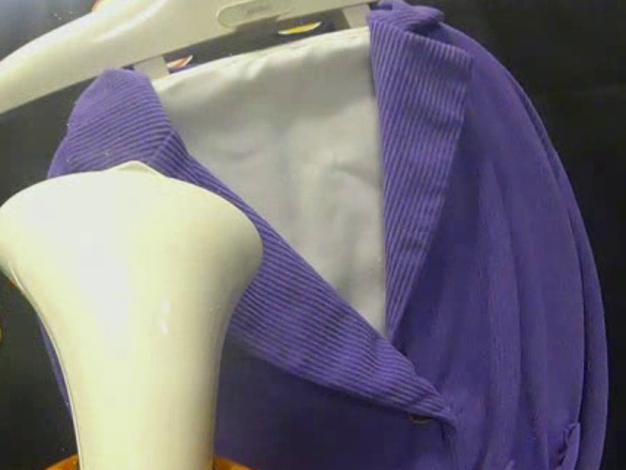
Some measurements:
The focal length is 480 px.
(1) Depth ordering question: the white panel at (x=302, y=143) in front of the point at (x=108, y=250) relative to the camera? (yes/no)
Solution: no
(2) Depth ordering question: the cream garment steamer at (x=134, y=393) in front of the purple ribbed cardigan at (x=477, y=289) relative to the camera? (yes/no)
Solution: yes
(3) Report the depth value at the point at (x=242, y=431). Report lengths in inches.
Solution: 10.4
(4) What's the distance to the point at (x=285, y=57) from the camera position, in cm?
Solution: 25.5
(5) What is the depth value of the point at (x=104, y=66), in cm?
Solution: 24.4
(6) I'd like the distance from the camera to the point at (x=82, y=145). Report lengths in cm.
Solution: 22.7
